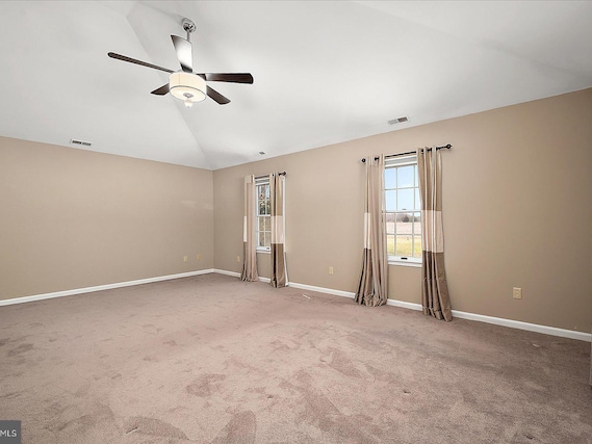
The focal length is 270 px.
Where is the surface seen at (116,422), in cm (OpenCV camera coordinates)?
(-111, 123, 159)

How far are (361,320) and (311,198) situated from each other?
7.61 ft

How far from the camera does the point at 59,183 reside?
14.5 feet

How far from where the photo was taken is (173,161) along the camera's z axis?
5.91m

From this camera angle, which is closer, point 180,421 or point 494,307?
point 180,421

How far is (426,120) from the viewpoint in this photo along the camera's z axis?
3.75 m

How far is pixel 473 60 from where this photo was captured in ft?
9.31

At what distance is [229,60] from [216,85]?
21.6 inches

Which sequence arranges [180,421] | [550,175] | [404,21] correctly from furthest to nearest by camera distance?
[550,175] > [404,21] > [180,421]

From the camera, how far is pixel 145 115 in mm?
4553

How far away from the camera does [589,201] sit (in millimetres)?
2888

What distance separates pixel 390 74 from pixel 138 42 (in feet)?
10.7

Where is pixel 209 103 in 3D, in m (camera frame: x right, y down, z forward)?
(-1.47, -2.00, 4.44)

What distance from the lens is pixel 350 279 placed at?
14.7 feet

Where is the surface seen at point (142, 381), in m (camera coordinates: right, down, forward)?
(-1.20, 1.24, 2.02)

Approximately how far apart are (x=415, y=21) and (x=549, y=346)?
3346mm

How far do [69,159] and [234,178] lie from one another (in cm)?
308

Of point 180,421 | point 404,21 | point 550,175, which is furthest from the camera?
point 550,175

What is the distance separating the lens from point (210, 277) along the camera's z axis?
6.08 metres

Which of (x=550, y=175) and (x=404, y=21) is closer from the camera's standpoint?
(x=404, y=21)

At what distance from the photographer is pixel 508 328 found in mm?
3226

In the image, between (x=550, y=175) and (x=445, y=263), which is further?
(x=445, y=263)

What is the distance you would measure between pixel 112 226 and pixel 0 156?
6.11ft
